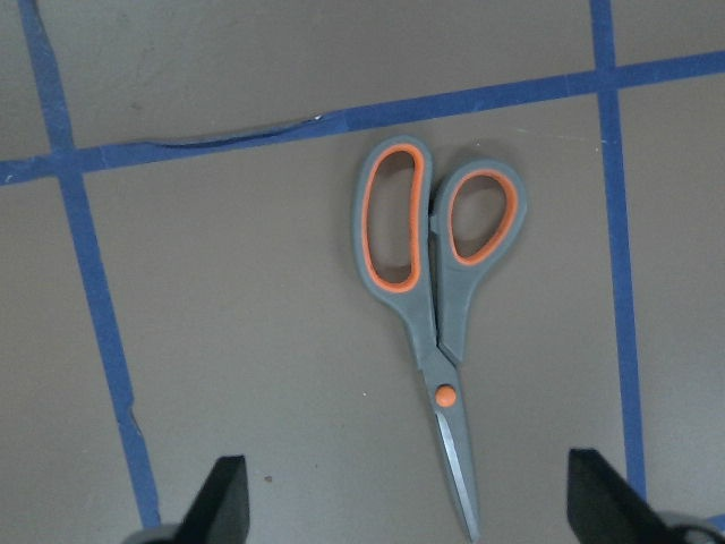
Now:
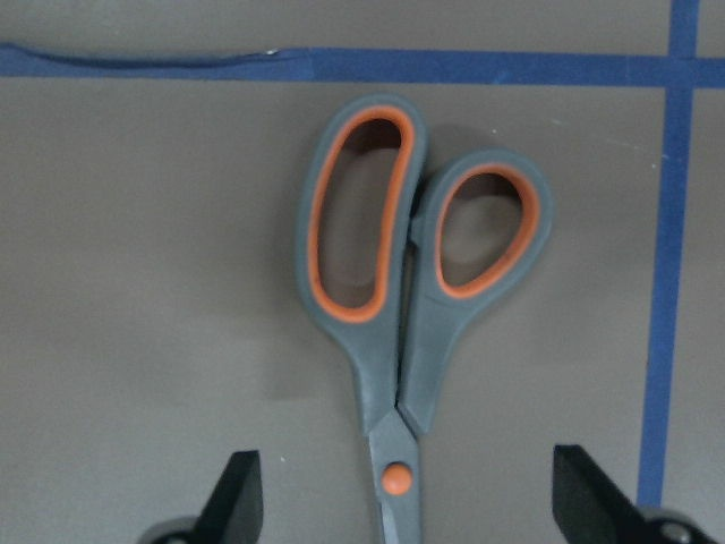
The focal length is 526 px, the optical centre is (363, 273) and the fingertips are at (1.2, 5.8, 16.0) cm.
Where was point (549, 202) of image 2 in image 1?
[523, 188]
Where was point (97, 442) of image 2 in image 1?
[237, 397]
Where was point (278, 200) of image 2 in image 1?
[336, 217]
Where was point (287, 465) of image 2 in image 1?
[368, 398]
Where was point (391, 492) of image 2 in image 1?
[443, 405]
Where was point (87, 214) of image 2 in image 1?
[210, 247]
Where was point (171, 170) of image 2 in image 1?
[261, 208]
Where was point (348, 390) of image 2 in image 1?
[402, 339]
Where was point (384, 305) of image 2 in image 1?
[419, 277]
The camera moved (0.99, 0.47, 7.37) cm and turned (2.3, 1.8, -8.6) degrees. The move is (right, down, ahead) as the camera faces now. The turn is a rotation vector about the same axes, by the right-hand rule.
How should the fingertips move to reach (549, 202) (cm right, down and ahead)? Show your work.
In image 1: (523, 188)
Lens distortion: small
Without the rotation = (523, 188) rotated by (-2.3, -1.8, 8.6) degrees = (514, 233)
Parallax in x = 514 - 549 = -35 px
Pixels from centre = 514 - 363 = 151 px
Depth = (focal length × move right - pixels from centre × move ahead) / parallax = (526 × 0.99 - 151 × 7.37) / (-35) = (520.74 - 1112.87) / (-35) = -592.13 / (-35) = 16.9 cm
Right of the camera = (x - centre x) × depth / focal length = (549 - 363) × 16.9 / 526 = 6.0 cm
Down from the camera = (y - centre y) × depth / focal length = (202 - 273) × 16.9 / 526 = -2.3 cm
From the fingertips = (right, down, depth) - fingertips = (6.0, -2.3, 16.9) - (1.2, 5.8, 16.0) = (4.8, -8.1, 0.9) cm
Is that point where the fingertips would close? no
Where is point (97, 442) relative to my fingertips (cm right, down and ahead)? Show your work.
In image 1: (237, 397)
Lens distortion: small
Without the rotation = (237, 397) rotated by (-2.3, -1.8, 8.6) degrees = (199, 399)
Parallax in x = 199 - 97 = 102 px
Pixels from centre = 199 - 363 = -164 px
Depth = (focal length × move right - pixels from centre × move ahead) / parallax = (526 × 0.99 - (-164) × 7.37) / 102 = (520.74 - (-1208.68)) / 102 = 1729.42 / 102 = 17.0 cm
Right of the camera = (x - centre x) × depth / focal length = (97 - 363) × 17.0 / 526 = -8.6 cm
Down from the camera = (y - centre y) × depth / focal length = (442 - 273) × 17.0 / 526 = 5.5 cm
From the fingertips = (right, down, depth) - fingertips = (-8.6, 5.5, 17.0) - (1.2, 5.8, 16.0) = (-9.8, -0.3, 1.0) cm
Is that point where the fingertips would close? no
